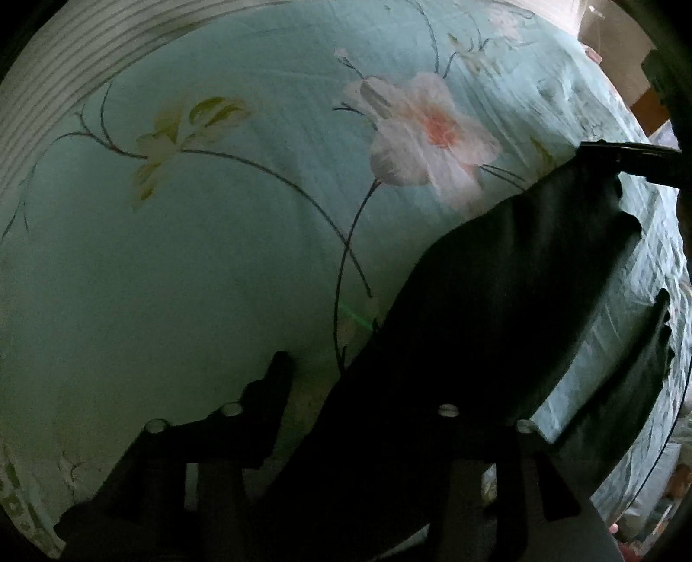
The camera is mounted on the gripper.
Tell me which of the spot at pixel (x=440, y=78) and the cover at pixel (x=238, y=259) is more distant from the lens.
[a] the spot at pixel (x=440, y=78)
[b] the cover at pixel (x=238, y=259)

[a] the spot at pixel (x=440, y=78)

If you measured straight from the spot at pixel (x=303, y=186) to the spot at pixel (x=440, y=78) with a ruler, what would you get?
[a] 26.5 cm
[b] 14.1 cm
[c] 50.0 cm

[b] 14.1 cm

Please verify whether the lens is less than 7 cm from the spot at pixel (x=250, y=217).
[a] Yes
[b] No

[b] No

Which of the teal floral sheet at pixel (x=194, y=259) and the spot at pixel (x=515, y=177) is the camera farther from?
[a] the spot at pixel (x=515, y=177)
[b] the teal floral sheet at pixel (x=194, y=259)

[a] the spot at pixel (x=515, y=177)

